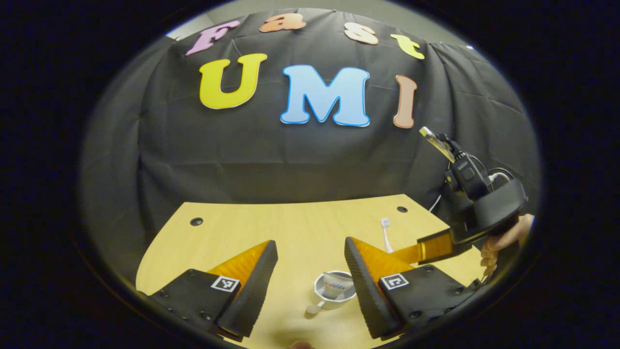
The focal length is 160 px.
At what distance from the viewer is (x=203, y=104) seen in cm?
50.4

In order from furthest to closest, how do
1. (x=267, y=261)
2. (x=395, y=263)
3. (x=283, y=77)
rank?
(x=283, y=77) > (x=267, y=261) > (x=395, y=263)

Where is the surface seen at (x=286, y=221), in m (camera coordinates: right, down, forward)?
(-0.091, 0.193, 0.551)

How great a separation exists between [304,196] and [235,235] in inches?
15.67

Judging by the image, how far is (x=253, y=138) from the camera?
61.8 cm

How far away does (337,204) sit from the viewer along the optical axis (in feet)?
2.281

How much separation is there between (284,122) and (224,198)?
1.646 ft

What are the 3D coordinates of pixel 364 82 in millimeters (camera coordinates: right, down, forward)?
(256, -506, 570)

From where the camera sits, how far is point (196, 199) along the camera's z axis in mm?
635

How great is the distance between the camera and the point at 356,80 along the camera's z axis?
1.859 ft

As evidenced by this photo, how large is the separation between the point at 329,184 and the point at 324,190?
0.040 meters

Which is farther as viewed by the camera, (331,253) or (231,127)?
(231,127)

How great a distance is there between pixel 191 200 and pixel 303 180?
621 millimetres

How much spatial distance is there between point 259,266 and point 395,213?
0.684 meters

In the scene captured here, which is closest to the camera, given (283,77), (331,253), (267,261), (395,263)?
(395,263)

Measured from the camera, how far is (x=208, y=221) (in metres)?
0.481

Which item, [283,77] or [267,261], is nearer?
[267,261]

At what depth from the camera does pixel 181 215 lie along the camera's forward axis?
0.468 meters

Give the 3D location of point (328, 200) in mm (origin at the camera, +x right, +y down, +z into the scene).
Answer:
(94, 144, 773)

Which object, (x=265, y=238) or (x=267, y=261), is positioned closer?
(x=267, y=261)

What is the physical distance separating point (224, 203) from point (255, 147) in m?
0.359

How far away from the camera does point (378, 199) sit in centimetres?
74.5

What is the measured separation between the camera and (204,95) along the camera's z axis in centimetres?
48.5
